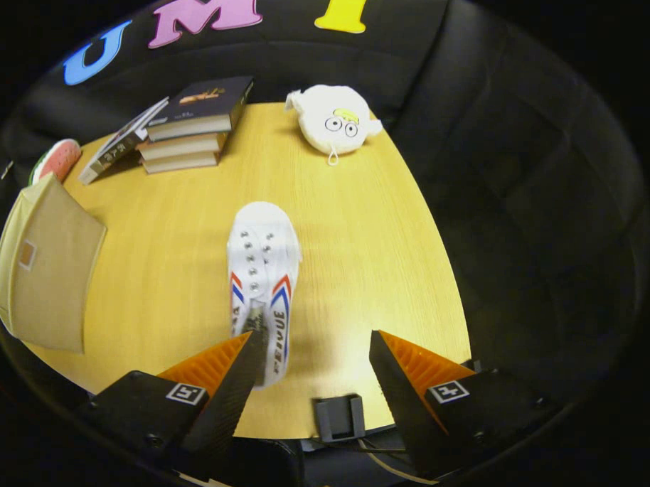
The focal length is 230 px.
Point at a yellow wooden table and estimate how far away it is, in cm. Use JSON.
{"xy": [370, 266], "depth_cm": 31.7}
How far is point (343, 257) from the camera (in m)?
0.322
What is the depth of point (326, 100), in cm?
35.4
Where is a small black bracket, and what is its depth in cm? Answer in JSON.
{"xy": [340, 416], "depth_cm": 19.7}
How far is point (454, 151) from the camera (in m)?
0.639
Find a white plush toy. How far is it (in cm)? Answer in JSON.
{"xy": [336, 121], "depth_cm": 35.8}
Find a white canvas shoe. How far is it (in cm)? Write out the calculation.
Pixel: (263, 266)
Opposite edges: (230, 297), (293, 293)
Apparent size = √((293 - 230)² + (297 - 293)²) = 63 px
Actual size ≈ 6.9 cm
Depth = focal length × actual size / apparent size = 230 × 6.9 / 63 = 25.2 cm
